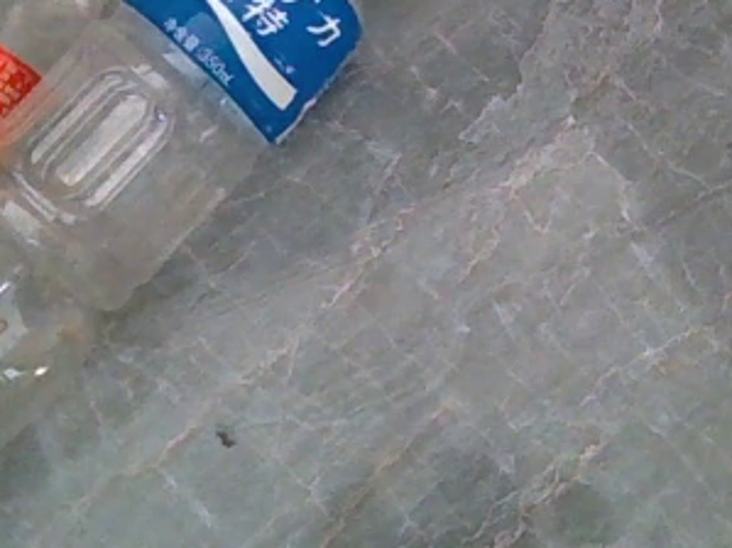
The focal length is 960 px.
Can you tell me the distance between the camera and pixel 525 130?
1.030 ft

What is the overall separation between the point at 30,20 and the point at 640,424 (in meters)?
0.224

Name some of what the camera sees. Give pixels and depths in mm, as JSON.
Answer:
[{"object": "white-capped blue-labelled bottle", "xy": [214, 42], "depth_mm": 267}]

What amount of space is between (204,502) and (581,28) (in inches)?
7.73

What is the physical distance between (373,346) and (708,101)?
135mm

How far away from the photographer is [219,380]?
0.309m

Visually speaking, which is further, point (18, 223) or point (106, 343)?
point (106, 343)

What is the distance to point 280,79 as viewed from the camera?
0.912ft

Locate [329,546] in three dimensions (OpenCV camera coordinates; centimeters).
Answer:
(-1.1, 7.9, 29.5)

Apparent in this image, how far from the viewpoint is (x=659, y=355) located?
0.968 ft

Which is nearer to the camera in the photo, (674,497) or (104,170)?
(104,170)

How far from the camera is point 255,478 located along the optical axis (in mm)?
302

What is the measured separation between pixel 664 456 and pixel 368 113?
0.141 meters

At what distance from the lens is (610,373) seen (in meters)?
0.296

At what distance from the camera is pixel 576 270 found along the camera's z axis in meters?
0.303

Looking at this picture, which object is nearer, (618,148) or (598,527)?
(598,527)

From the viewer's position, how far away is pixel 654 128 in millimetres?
309

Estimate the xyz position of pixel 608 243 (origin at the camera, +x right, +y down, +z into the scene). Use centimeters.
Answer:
(7.7, -1.0, 30.4)
